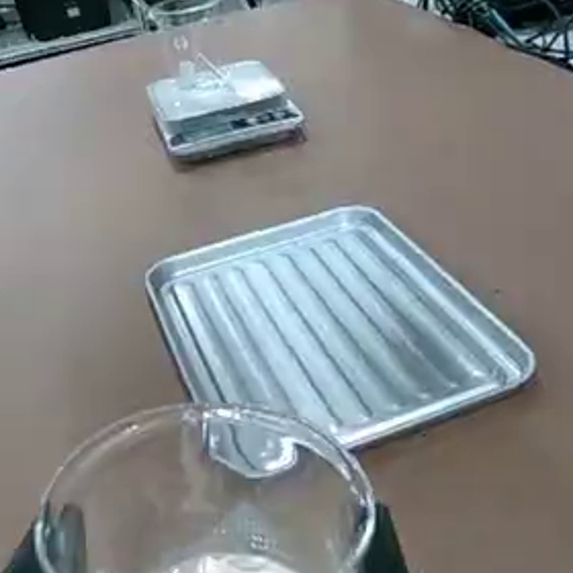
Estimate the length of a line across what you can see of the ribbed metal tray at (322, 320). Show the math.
Actual size ≈ 19.9 cm
Edges: (183, 377), (464, 290)
Size in pixels = √((464 − 183)² + (377 − 290)²) = 294 px
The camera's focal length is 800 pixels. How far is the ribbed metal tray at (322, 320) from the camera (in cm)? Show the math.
Depth = focal length × actual size / size in pixels = 800 × 19.9 / 294 = 54.1 cm
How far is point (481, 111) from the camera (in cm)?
83.1
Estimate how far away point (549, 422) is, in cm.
44.0
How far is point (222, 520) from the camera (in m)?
0.172
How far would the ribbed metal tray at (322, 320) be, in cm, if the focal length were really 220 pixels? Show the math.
Depth = focal length × actual size / size in pixels = 220 × 19.9 / 294 = 14.9 cm
